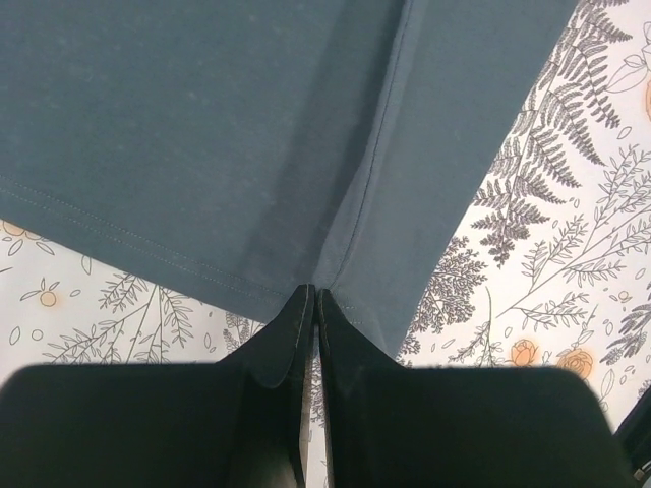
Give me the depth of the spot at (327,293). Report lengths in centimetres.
13 centimetres
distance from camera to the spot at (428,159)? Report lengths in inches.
8 inches
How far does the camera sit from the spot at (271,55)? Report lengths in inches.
8 inches
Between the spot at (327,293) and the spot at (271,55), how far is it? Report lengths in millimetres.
127 millimetres
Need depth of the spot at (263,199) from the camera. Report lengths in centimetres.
21 centimetres
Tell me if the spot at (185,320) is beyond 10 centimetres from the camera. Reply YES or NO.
YES
